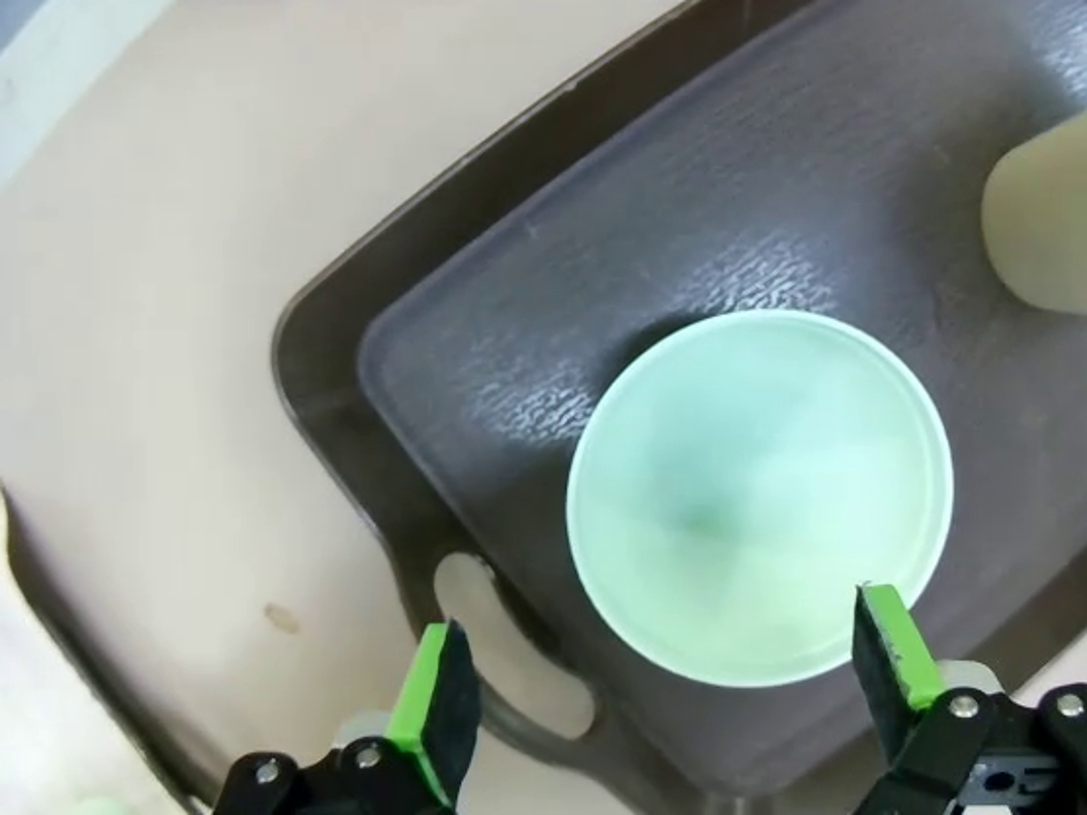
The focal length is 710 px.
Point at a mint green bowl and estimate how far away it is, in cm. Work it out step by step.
Position in the image: (761, 493)
Edge pixels: (608, 626), (906, 366)
Apparent size = √((906 - 608)² + (626 - 366)²) = 395 px
Physical size ≈ 11.9 cm
Distance = focal length · physical size / apparent size = 710 · 11.9 / 395 = 21.4 cm
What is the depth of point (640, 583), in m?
0.215
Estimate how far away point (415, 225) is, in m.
0.230
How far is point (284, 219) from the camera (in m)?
0.228
